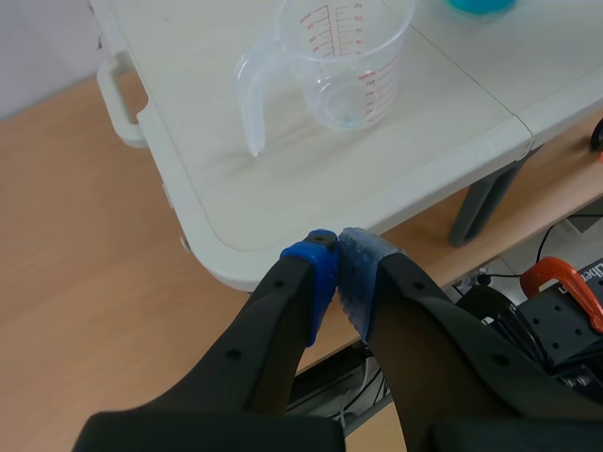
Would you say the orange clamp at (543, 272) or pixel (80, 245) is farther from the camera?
pixel (80, 245)
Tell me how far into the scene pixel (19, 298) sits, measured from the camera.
21 inches
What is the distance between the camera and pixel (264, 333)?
3 inches
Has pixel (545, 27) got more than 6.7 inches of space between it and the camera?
yes
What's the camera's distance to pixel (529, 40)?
13 inches
